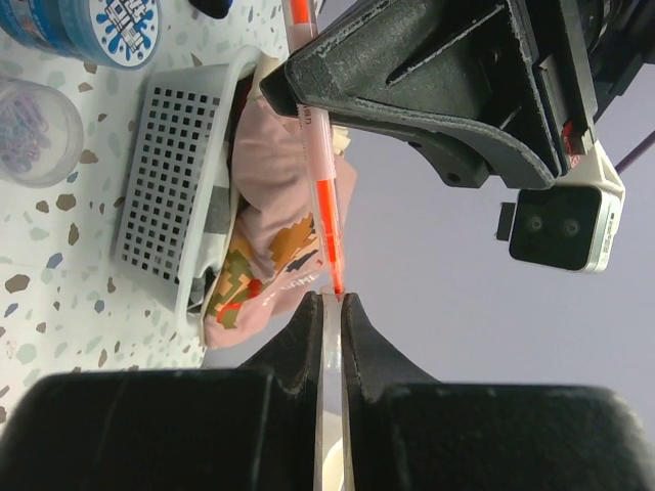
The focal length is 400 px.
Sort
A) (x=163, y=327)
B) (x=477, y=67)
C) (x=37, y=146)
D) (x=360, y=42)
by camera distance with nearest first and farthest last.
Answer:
1. (x=360, y=42)
2. (x=477, y=67)
3. (x=37, y=146)
4. (x=163, y=327)

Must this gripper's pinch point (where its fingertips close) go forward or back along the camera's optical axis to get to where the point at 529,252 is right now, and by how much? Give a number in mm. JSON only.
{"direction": "forward", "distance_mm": 61}

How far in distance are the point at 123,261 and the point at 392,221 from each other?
449 millimetres

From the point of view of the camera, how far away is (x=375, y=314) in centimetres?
68.8

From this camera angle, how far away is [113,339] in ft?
1.404

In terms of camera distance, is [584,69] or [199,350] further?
[199,350]

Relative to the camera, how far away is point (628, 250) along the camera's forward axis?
2.013 feet

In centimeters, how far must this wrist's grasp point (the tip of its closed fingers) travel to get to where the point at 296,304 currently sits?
40.6

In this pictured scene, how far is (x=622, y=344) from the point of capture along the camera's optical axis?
0.610 m

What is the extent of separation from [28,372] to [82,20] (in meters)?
0.281

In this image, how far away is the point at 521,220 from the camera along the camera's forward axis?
0.703ft

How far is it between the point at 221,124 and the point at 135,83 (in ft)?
0.366

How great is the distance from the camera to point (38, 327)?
32.9cm

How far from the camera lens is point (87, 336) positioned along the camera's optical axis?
0.390 meters

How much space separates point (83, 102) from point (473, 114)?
301mm

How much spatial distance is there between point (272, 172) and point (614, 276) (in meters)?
0.574

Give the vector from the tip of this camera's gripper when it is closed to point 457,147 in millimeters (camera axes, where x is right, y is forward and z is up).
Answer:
(58, 35, 66)

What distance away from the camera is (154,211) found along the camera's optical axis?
1.178ft

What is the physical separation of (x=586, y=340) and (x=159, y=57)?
0.690 m

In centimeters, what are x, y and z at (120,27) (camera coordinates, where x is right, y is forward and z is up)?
(-13.0, 24.0, 13.6)

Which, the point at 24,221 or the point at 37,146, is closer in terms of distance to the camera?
the point at 37,146

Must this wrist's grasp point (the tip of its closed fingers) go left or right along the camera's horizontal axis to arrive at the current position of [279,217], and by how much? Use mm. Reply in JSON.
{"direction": "left", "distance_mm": 46}

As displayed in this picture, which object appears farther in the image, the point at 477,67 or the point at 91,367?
the point at 91,367

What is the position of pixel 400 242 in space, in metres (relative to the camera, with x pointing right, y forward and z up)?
(0.113, 0.699, 0.015)

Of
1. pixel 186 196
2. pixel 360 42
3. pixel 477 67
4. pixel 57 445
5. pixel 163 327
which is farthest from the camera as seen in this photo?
pixel 163 327

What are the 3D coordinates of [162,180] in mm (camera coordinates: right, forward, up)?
(-153, 354, 63)

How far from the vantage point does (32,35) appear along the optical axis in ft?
0.782
